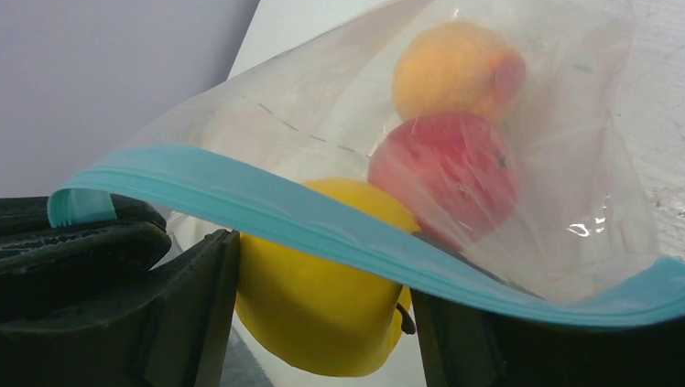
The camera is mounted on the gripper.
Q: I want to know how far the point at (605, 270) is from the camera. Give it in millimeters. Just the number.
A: 223
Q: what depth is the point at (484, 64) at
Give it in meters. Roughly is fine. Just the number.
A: 0.27
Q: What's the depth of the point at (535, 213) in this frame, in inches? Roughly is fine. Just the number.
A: 10
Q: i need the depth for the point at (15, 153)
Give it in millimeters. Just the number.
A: 432
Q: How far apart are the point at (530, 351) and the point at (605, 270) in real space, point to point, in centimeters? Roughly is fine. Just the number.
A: 20
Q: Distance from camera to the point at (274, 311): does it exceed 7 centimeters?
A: Yes.
